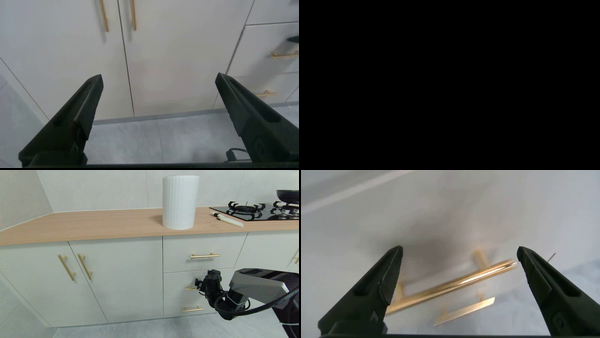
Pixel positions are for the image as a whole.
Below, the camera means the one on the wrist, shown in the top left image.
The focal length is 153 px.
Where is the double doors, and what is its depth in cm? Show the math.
Location: (177, 60)
Edges: (2, 59), (229, 59)
Span in the image = 229 - 2 = 227 px
True span ≈ 77.3 cm
Distance from the camera = focal length * true span / span in the image = 153 * 77.3 / 227 = 52.1 cm
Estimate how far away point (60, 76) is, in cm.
53.1
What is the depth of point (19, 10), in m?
0.381
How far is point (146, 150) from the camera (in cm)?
75.6
